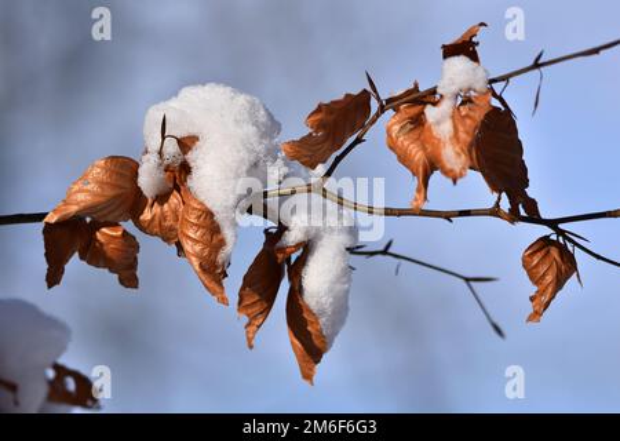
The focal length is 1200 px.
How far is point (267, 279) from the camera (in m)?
0.569
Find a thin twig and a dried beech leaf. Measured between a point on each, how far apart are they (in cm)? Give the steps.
Thin twig: at (436, 269), depth ≈ 55.4 cm
Dried beech leaf: at (303, 323), depth ≈ 56.9 cm
Difference in the image plane ≈ 6.7 cm
Depth difference = 56.9 − 55.4 = 1.5 cm
Distance = √(difference in the image plane² + depth difference²) = √(6.7² + 1.5²) = 6.9 cm
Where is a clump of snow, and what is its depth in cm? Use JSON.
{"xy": [262, 161], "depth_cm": 57.9}
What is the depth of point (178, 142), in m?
0.569
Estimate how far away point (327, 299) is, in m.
0.569
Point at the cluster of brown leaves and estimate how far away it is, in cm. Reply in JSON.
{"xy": [189, 239], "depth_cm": 55.2}
